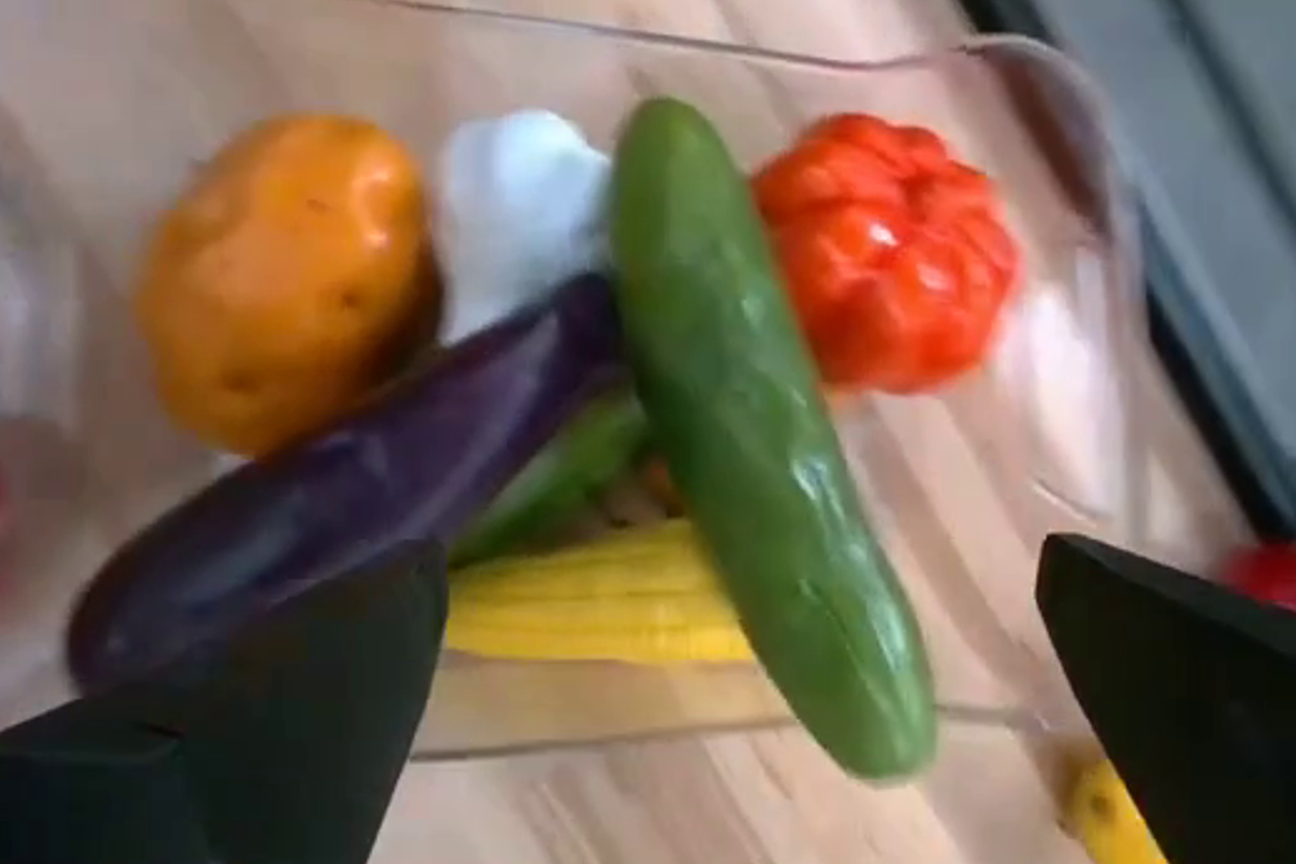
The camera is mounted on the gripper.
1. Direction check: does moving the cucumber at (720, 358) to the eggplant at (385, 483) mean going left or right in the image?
left
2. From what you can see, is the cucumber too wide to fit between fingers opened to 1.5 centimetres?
yes
